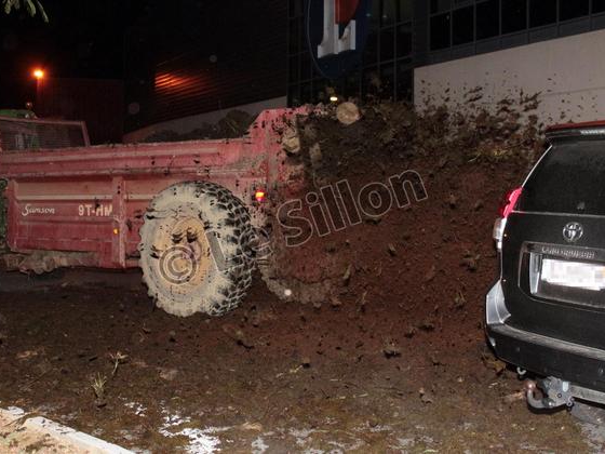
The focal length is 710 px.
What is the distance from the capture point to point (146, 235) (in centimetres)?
710

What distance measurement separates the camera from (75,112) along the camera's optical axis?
4828 cm

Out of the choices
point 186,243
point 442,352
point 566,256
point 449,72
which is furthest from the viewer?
point 449,72

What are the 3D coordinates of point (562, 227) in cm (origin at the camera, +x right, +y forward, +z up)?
(147, 405, 0)

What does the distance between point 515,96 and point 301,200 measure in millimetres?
12644

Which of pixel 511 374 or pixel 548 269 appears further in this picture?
pixel 511 374

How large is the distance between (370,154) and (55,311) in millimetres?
4033

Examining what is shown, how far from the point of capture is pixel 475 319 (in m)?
5.91

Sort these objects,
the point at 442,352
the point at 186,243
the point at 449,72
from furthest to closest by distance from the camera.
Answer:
the point at 449,72 > the point at 186,243 > the point at 442,352

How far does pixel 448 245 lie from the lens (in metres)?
6.10

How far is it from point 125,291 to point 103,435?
534cm

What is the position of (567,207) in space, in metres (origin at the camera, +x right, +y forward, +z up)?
(1.52, 4.12, 0.11)

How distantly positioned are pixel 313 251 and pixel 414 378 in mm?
1621

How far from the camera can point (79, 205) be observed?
823cm

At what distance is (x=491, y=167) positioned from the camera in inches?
247

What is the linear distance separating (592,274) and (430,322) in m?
2.24

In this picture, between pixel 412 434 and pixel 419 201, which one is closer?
pixel 412 434

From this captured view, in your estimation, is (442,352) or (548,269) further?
(442,352)

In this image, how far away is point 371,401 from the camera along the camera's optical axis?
16.2ft

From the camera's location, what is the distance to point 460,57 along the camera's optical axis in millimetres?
19235

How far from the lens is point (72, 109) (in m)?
48.7

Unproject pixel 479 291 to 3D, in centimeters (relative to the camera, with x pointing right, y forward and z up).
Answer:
(147, 598, -54)

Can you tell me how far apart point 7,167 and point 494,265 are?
6.34 meters
